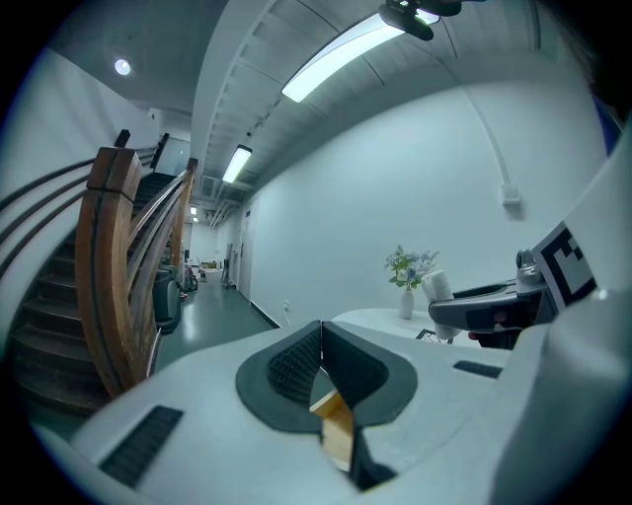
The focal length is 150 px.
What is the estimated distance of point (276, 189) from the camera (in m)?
2.041

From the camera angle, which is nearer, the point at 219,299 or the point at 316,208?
the point at 316,208

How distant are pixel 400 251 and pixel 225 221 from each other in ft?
15.525

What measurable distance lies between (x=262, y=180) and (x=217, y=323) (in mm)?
2457

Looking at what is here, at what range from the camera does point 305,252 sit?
1391mm

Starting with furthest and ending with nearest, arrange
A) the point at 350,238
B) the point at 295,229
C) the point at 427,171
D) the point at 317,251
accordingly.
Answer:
the point at 295,229 → the point at 317,251 → the point at 350,238 → the point at 427,171

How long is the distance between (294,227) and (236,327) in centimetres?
142.1

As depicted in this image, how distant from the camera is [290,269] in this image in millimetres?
1546

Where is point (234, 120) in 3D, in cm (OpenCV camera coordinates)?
(-106.0, -162.9, 136.8)

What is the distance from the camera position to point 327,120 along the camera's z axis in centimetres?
137.4

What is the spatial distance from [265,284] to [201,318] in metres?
1.005

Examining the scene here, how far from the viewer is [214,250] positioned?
3881 millimetres

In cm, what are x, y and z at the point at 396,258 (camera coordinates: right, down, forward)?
(31.3, 3.7, 56.1)

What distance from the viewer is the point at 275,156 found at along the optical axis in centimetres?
219.0

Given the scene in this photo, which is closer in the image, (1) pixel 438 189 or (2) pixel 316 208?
(1) pixel 438 189

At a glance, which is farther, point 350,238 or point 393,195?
point 350,238

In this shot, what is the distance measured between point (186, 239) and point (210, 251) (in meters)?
0.802

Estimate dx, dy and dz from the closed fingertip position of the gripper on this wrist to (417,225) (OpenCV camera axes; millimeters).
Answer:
(525, -187, 608)

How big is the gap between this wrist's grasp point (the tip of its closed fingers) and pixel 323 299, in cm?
112.0

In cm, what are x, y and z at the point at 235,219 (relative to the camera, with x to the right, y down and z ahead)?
(-222.1, -81.4, 362.7)

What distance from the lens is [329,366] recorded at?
0.091m

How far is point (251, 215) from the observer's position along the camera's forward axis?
275.3 centimetres

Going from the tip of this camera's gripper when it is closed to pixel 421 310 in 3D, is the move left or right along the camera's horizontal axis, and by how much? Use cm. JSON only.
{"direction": "right", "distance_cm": 51.3}

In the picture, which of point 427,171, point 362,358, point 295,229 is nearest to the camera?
point 362,358

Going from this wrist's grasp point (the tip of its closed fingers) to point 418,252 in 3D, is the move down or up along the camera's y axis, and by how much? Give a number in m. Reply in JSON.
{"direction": "up", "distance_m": 0.042}

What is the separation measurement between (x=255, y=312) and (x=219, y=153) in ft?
8.783

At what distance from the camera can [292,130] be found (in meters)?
1.639
